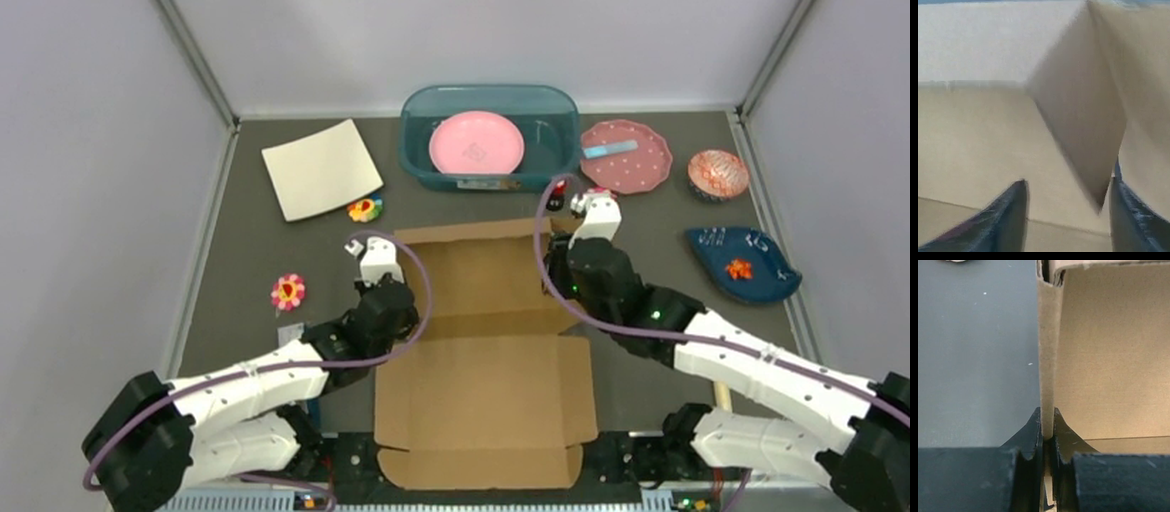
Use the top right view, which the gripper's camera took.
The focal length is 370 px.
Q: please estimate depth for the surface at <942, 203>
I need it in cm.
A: Its depth is about 31.6cm.
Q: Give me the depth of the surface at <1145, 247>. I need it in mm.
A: 80mm.
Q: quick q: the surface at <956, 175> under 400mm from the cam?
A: Yes.
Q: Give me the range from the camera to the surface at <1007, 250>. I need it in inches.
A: Looks like 4.0in.
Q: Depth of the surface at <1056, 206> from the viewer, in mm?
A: The surface at <1056, 206> sits about 261mm away.
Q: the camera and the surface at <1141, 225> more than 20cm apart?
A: No.
